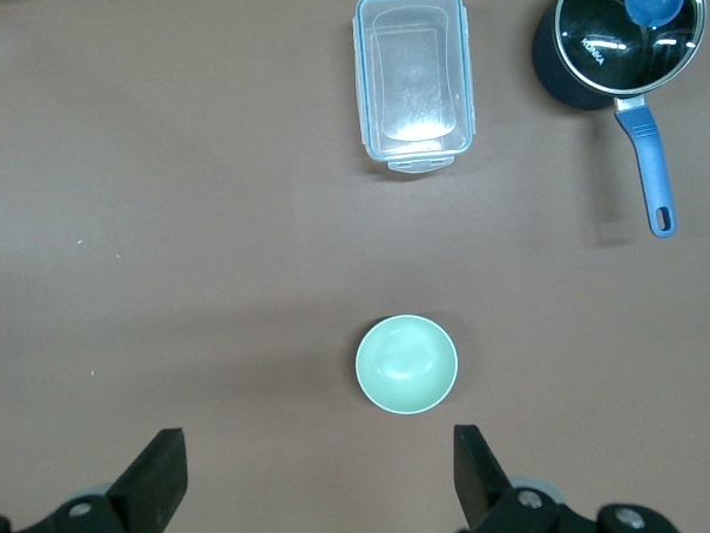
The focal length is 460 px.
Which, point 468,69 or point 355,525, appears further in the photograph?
point 355,525

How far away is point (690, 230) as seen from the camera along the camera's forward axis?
0.627m

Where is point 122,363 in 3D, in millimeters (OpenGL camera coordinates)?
(-343, -143, -661)

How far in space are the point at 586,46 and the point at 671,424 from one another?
53.4cm

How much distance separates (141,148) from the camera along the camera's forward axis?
63.3 centimetres

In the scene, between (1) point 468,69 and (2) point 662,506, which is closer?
(1) point 468,69

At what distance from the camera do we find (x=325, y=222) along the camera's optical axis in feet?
2.092

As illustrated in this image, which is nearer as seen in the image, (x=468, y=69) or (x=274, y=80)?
(x=468, y=69)

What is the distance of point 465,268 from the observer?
2.106ft

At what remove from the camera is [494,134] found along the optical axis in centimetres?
62.4

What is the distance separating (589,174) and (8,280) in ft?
2.765

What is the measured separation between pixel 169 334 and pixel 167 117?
307mm

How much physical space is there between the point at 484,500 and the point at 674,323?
669 mm

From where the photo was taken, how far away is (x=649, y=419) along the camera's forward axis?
649mm

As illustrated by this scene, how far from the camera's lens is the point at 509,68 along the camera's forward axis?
61.7 cm

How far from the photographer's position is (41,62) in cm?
62.6

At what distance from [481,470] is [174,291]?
1.997ft

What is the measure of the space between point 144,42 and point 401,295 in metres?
0.500

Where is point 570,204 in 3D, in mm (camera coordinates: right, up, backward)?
(299, 85, -629)

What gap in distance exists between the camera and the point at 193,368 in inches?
25.96

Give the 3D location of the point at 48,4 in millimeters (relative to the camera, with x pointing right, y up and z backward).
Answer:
(-422, 362, -619)
